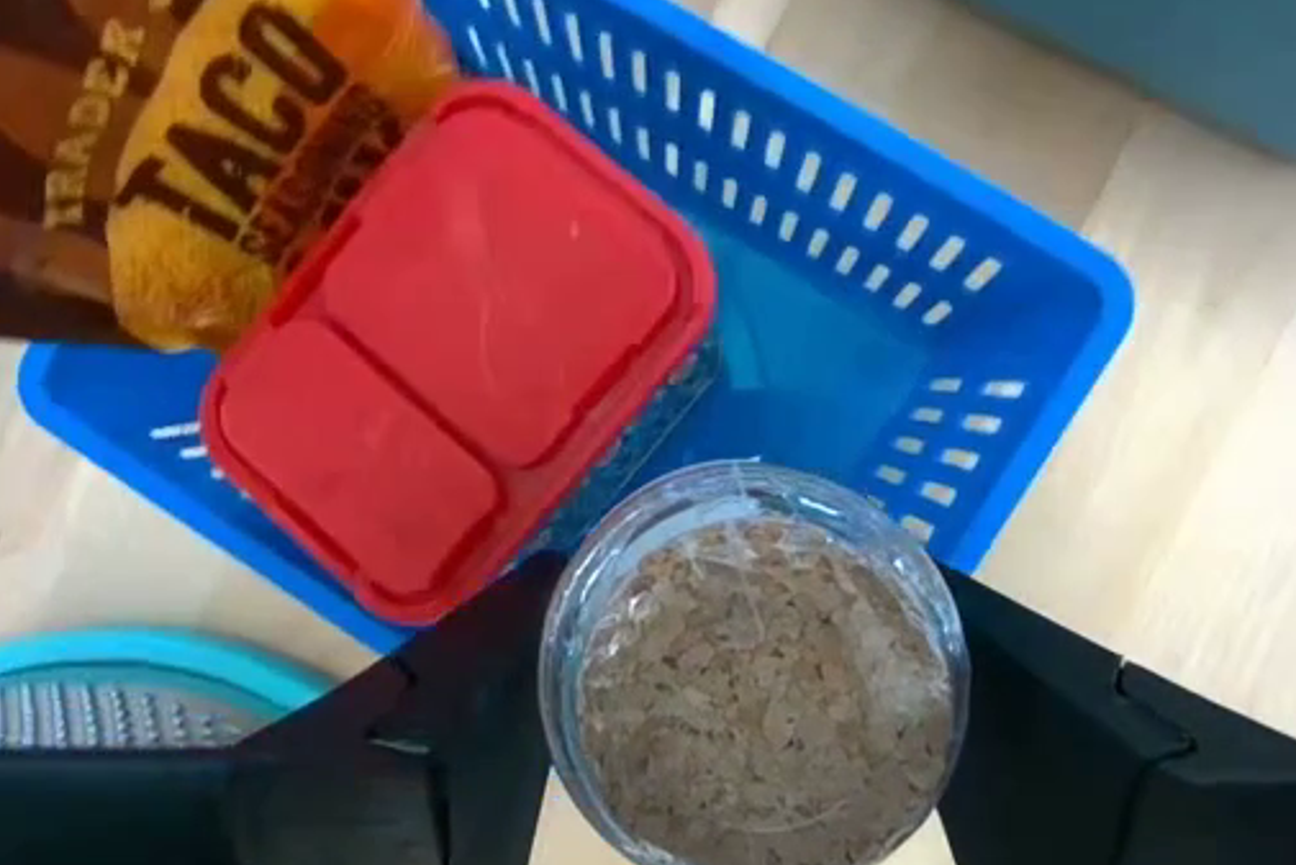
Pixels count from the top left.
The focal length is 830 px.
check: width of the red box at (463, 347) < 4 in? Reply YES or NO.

YES

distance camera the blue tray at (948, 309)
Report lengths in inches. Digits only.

6.4

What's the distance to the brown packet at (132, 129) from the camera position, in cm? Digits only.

9.8

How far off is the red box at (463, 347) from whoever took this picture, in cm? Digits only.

10.3

